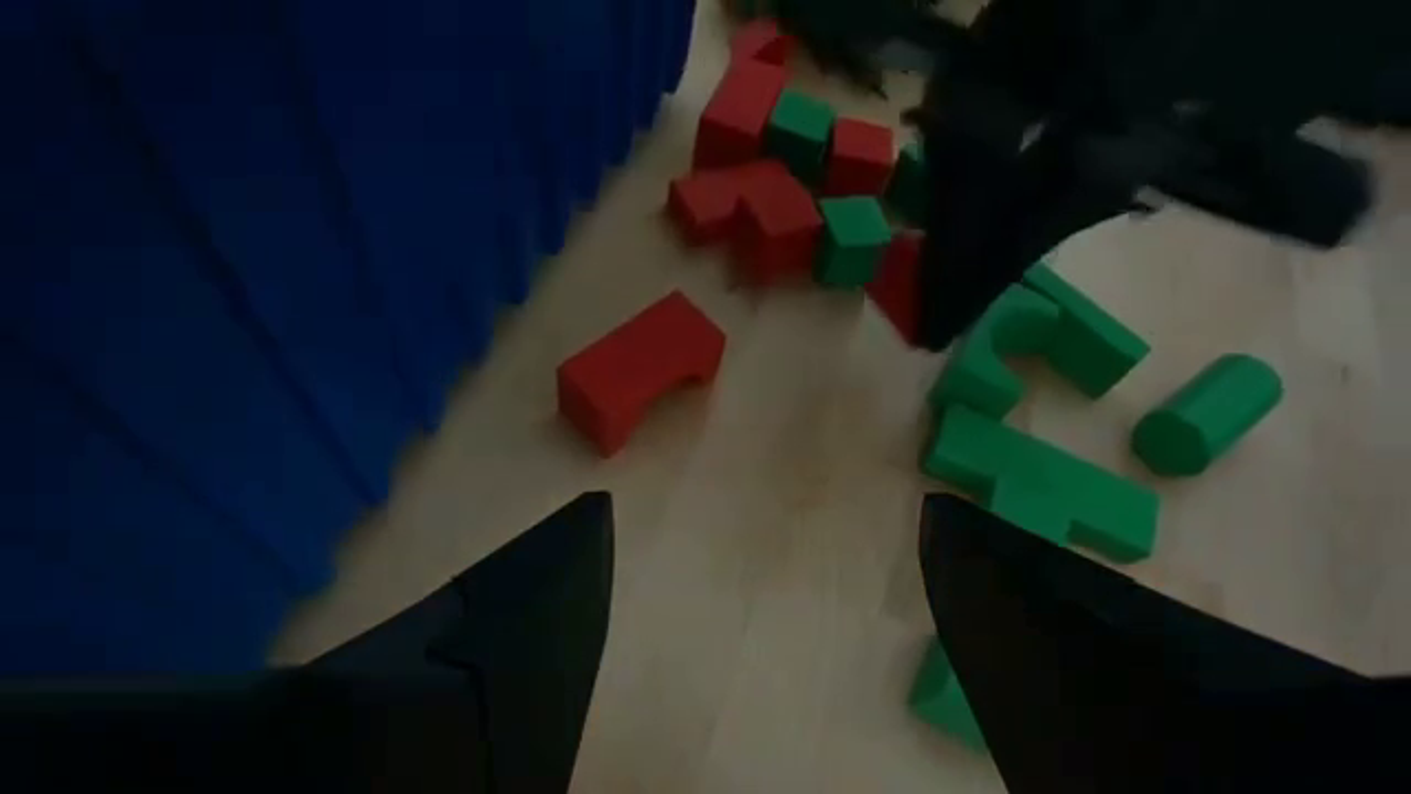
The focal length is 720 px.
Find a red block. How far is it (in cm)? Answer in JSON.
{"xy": [658, 353], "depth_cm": 26.5}
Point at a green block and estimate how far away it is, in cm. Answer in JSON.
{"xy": [1187, 431], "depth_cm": 28.9}
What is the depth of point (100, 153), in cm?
10.0
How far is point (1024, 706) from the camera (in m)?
0.080
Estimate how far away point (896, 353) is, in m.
0.318
